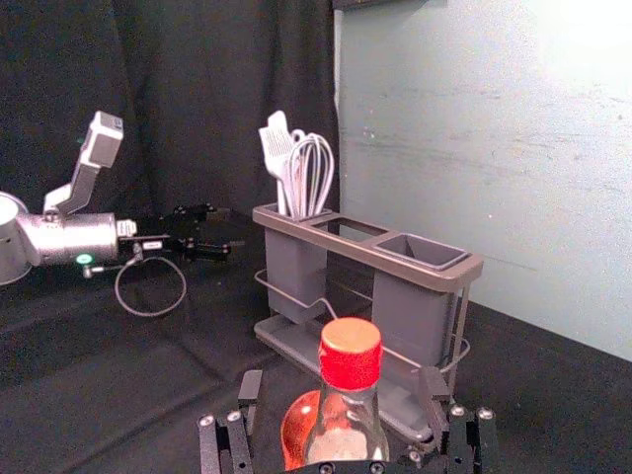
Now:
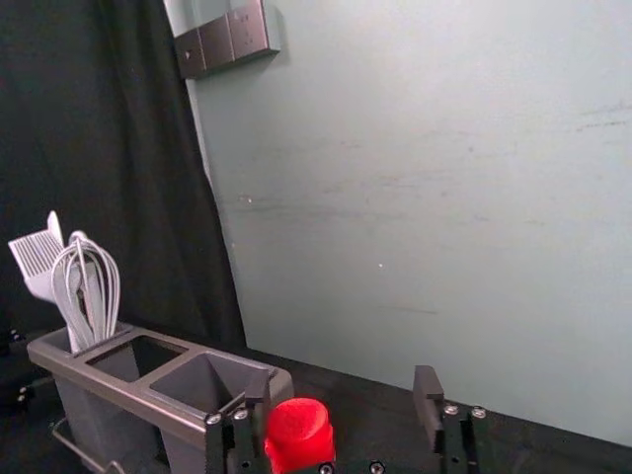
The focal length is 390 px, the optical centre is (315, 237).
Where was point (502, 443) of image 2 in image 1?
[602, 370]
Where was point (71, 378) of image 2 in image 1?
[299, 236]
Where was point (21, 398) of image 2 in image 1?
[225, 251]
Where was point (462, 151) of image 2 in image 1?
[611, 118]
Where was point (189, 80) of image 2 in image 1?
[337, 11]
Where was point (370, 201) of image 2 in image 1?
[496, 154]
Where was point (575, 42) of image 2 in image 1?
out of view
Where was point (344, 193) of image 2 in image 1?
[471, 142]
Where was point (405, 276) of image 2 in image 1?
[513, 230]
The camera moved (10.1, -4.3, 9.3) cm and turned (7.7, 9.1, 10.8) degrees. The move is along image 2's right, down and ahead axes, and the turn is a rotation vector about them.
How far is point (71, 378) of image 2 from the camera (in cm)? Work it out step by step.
In image 1: (299, 236)
Lens distortion: small
With the camera's turn undone = (299, 236) rotated by (-7.7, -9.1, -10.8) degrees = (241, 298)
Parallax in x = 241 - 71 = 170 px
Pixels from centre = 241 - 315 = -74 px
Depth = (focal length · move right - pixels from centre · move ahead) / parallax = (390 · 10.1 - (-74) · 9.3) / 170 = (3939 - (-688.2)) / 170 = 4627.2 / 170 = 27.2 cm
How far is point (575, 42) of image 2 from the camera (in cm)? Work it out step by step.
In image 1: out of view, so can't triangulate
Depth ≈ 51.0 cm
